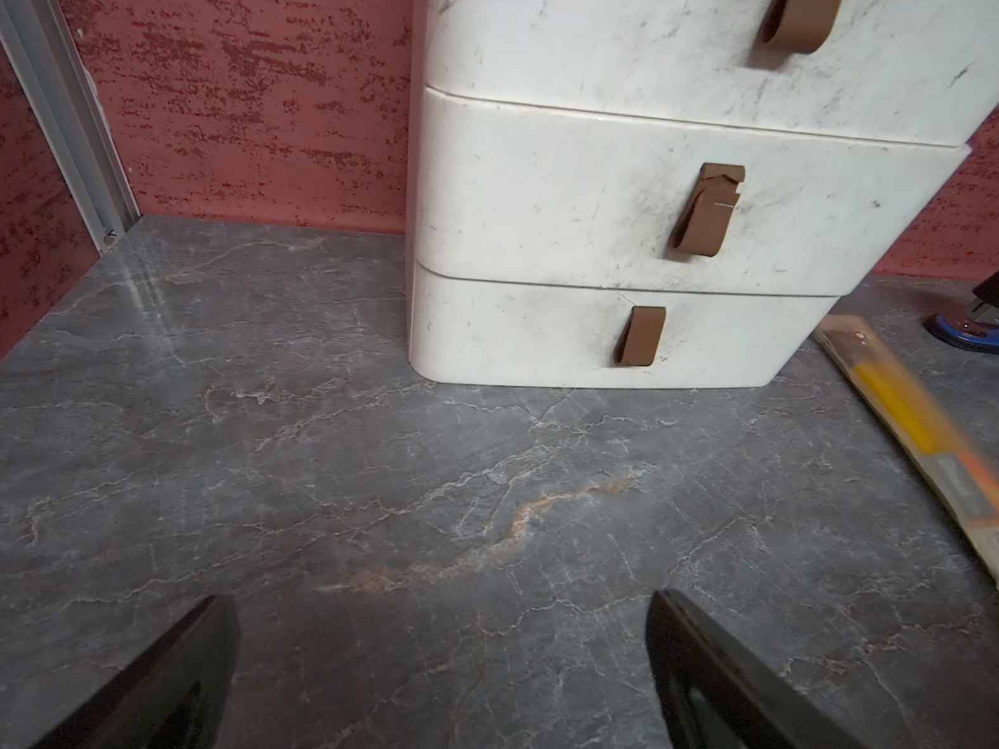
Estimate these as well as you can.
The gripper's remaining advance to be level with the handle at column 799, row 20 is 12.7 centimetres.
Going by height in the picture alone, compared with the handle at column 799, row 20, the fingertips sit lower.
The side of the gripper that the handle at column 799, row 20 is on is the right.
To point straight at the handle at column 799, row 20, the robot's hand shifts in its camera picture up.
